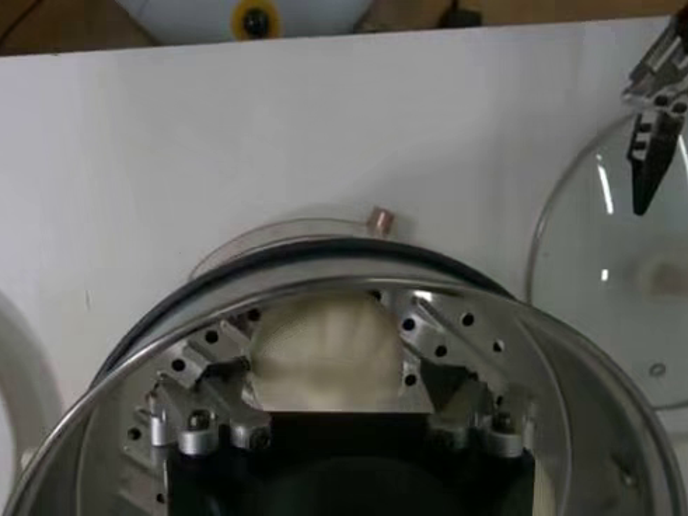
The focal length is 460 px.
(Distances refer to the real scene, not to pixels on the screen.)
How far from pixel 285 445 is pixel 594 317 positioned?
1.237 ft

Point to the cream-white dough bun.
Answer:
(325, 351)

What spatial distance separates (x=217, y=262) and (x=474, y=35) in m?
0.271

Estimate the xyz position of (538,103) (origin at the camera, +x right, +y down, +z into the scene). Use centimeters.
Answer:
(15.9, -12.7, 38.8)

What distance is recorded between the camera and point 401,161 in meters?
0.377

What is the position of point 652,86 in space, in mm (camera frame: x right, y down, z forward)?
(171, -95, 265)

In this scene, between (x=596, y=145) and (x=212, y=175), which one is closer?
(x=212, y=175)

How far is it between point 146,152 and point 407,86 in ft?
0.688

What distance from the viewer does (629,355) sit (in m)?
0.445

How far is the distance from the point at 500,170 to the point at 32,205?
375 mm

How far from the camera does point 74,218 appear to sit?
342mm

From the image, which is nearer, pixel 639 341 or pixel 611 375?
pixel 611 375

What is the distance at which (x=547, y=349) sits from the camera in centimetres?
27.5

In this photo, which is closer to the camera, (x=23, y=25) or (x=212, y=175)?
(x=212, y=175)

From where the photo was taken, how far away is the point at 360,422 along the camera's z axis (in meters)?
0.156

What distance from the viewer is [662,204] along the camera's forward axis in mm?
420

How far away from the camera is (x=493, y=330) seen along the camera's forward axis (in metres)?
0.273

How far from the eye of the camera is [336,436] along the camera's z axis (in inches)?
5.88
